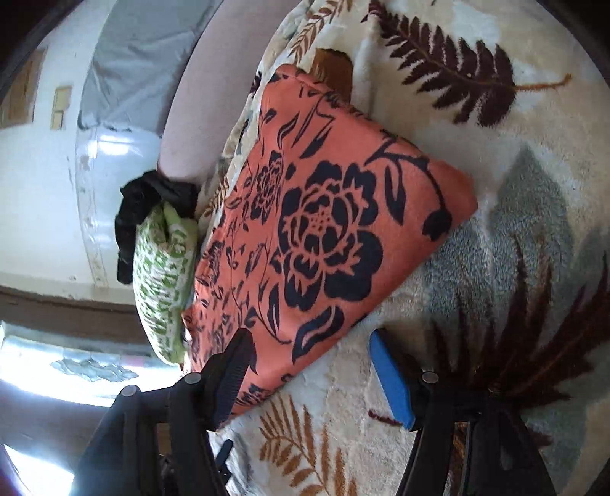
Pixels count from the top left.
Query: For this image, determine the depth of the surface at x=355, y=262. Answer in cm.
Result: about 10.2 cm
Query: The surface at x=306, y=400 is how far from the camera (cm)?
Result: about 15.8 cm
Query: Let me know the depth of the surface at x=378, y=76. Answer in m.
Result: about 0.122 m
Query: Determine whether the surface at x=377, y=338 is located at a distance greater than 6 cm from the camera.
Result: yes
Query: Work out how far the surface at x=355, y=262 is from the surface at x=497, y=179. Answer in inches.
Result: about 2.9 in
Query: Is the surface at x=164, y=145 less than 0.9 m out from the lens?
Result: yes
